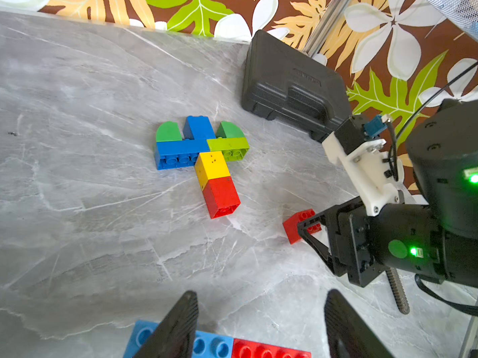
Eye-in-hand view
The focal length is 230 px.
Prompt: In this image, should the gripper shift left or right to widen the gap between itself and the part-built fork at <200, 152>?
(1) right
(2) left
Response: (1)

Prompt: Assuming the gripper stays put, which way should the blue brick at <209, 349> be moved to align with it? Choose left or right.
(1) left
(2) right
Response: (2)

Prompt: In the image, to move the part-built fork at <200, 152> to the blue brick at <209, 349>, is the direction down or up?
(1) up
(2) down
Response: (2)

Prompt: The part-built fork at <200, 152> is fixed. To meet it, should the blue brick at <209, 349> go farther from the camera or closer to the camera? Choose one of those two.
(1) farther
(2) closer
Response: (1)

